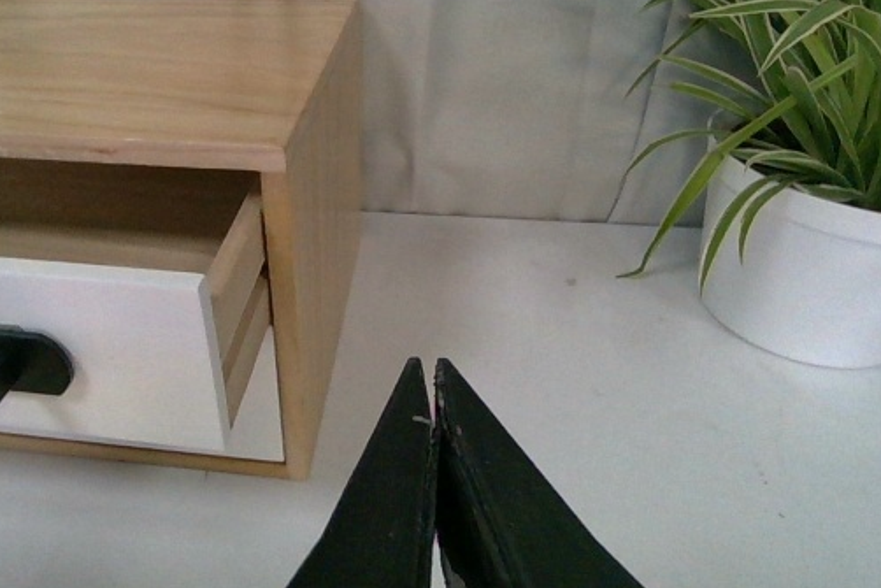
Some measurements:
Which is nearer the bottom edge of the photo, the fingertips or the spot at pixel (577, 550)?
the spot at pixel (577, 550)
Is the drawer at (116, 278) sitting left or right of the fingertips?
left
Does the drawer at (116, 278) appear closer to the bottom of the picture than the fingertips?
no
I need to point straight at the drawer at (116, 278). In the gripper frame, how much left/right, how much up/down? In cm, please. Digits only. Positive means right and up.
-8.6, -6.2
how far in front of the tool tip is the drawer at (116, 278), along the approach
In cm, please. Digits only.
11.1
